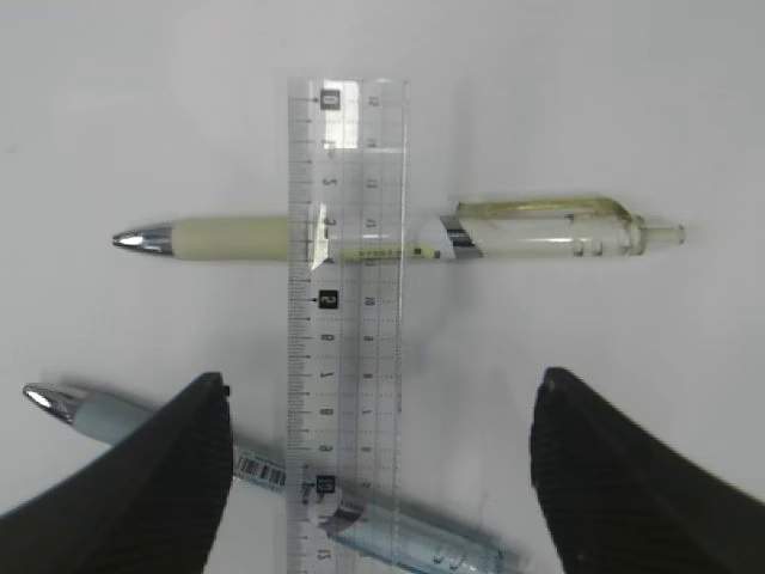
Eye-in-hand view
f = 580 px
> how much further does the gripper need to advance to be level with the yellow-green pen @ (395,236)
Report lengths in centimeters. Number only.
4.1
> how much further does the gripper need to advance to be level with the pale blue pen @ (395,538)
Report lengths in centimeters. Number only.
1.8
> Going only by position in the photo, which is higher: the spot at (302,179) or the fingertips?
The spot at (302,179).
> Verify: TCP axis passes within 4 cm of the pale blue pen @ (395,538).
No.
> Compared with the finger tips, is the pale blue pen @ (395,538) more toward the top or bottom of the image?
Bottom.
